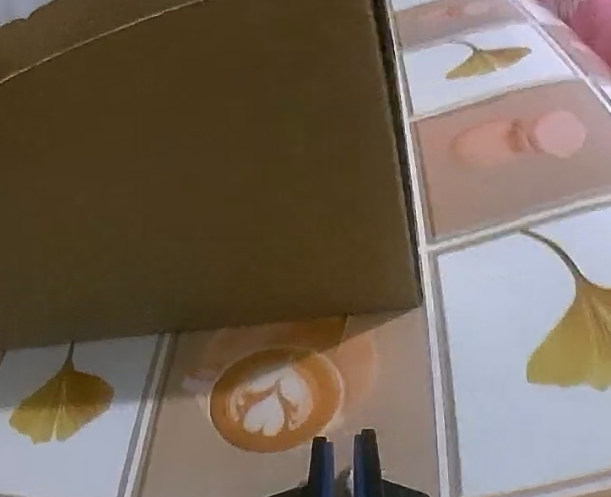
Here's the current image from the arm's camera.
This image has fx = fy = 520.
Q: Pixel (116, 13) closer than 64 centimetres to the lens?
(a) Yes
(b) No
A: (a) Yes
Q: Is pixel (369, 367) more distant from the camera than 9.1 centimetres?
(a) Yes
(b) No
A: (a) Yes
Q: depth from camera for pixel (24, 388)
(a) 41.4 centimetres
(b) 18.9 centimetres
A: (b) 18.9 centimetres
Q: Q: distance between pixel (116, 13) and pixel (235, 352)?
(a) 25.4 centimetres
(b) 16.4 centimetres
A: (a) 25.4 centimetres
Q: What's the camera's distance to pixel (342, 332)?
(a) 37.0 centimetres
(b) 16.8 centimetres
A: (b) 16.8 centimetres
